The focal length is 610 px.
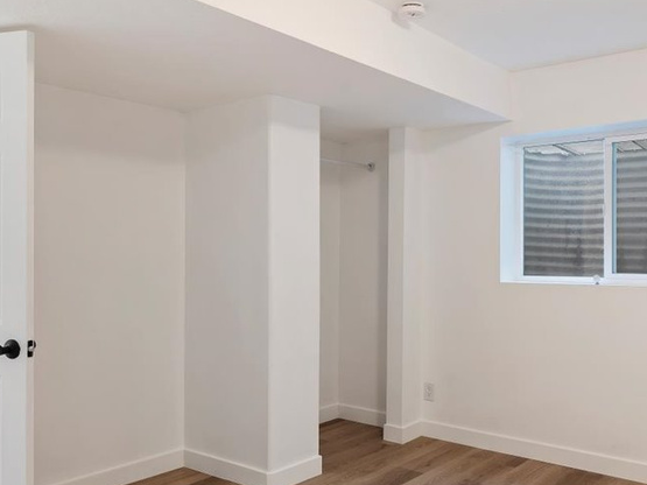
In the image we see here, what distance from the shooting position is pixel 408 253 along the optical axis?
168 inches

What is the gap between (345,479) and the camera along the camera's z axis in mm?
3492

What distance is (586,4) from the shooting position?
273 cm

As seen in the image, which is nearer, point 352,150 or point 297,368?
point 297,368

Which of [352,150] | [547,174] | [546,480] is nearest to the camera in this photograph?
[546,480]

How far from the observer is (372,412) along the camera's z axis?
4.63m

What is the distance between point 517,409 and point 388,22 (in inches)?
98.4

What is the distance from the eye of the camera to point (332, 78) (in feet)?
9.91

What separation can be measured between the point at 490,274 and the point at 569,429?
1.09 metres

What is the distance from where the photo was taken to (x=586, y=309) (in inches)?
139

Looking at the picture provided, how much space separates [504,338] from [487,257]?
55 centimetres

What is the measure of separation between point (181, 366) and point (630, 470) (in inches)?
108

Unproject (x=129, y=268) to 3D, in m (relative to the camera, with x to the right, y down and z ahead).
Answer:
(-1.08, 0.15, 3.59)

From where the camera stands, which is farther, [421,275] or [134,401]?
[421,275]

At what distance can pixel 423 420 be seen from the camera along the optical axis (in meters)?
4.30

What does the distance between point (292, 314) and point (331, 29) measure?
63.0 inches

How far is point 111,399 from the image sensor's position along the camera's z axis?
350 centimetres

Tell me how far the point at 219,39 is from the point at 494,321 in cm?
250

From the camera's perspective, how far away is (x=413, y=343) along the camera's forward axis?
428 cm

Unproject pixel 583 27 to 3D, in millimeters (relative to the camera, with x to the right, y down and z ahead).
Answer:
(1331, -1098, 3023)

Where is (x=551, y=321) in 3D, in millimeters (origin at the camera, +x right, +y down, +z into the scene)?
(1433, 493, 3674)

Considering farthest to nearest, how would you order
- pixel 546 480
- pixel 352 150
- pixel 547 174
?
pixel 352 150 > pixel 547 174 > pixel 546 480

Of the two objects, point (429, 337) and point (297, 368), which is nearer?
point (297, 368)
